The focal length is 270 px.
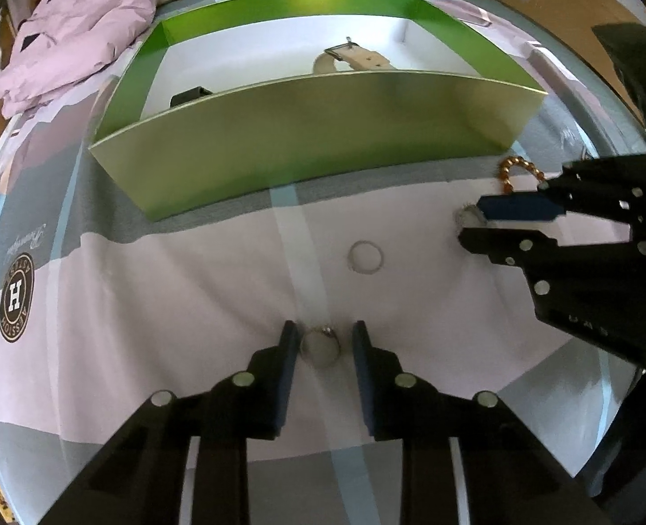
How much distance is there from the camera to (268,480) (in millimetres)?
98

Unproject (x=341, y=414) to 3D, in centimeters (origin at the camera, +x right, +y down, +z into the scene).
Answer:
(0.9, 7.0, 11.3)

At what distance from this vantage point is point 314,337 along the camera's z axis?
12.6cm

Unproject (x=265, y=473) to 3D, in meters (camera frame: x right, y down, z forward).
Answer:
(-0.027, 0.100, 0.099)

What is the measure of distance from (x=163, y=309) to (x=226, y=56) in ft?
0.846

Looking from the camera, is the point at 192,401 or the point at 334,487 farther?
the point at 334,487

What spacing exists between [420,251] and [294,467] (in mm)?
129

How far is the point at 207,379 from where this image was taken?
4.56 inches

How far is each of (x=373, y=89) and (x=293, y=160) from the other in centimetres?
5.7

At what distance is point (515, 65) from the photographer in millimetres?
125

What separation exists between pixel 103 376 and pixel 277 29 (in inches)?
12.95

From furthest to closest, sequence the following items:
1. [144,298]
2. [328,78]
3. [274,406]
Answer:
[144,298], [328,78], [274,406]

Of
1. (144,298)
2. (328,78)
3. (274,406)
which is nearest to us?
(274,406)

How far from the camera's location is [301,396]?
115 millimetres

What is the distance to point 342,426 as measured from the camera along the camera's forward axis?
0.110 m

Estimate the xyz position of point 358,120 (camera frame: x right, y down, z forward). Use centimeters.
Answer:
(1.7, -7.0, 12.1)

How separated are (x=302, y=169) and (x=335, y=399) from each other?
0.398ft

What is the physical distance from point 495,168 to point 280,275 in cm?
17.6

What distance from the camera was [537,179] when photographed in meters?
0.172

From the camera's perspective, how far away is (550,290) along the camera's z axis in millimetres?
79

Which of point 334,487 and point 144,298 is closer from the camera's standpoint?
point 334,487

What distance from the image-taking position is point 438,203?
0.156 m
